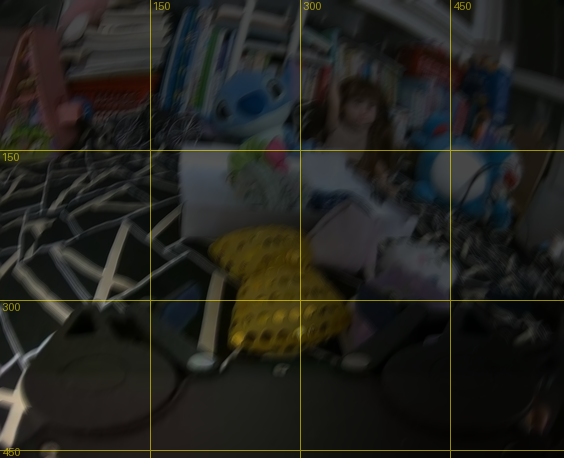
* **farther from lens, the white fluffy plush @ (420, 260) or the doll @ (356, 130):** the doll
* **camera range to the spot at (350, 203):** 22 cm
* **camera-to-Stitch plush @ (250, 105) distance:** 41 cm
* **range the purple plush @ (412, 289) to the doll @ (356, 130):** 41 cm
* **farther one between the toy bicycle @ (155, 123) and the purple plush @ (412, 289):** the toy bicycle
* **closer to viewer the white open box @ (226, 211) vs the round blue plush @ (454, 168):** the white open box
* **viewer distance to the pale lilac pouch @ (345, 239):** 22 cm
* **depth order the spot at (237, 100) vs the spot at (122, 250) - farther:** the spot at (237, 100)
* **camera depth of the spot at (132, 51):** 37 cm
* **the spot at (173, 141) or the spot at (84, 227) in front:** the spot at (84, 227)
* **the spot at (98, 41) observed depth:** 33 cm
